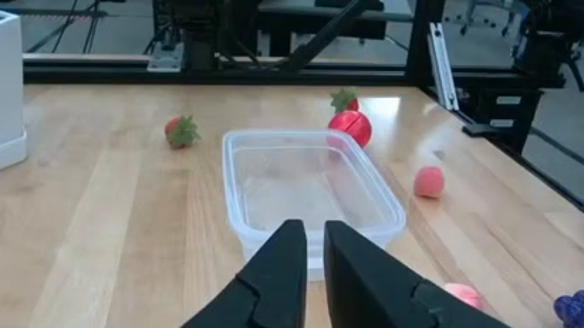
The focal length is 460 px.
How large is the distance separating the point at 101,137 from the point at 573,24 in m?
0.740

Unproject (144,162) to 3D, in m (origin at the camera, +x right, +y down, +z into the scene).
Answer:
(-0.151, -0.001, 0.463)

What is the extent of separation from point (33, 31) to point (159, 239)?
4240 millimetres

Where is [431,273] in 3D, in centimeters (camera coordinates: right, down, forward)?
(10.3, 8.2, 34.6)

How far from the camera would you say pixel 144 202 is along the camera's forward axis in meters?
0.399

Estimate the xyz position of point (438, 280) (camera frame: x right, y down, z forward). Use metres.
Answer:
(0.106, 0.085, 0.338)

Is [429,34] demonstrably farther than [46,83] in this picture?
Yes

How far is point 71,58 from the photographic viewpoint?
2.324 feet

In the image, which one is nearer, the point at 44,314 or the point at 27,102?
the point at 44,314

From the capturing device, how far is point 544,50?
30.70 inches

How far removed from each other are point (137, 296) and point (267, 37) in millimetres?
828

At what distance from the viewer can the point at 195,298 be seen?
0.302 m

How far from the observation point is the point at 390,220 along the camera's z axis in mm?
321

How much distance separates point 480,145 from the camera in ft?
1.885

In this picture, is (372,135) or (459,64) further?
(459,64)

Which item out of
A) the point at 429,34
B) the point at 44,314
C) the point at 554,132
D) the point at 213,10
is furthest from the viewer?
the point at 554,132

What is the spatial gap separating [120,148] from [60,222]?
13.7 cm

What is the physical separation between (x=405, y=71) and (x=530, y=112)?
0.811 feet

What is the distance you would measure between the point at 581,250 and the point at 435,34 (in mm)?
436

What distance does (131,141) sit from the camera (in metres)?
0.505

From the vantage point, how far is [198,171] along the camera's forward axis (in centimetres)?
45.7

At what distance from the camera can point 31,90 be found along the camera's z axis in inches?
24.47

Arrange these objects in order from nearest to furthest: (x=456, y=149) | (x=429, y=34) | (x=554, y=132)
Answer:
1. (x=456, y=149)
2. (x=429, y=34)
3. (x=554, y=132)
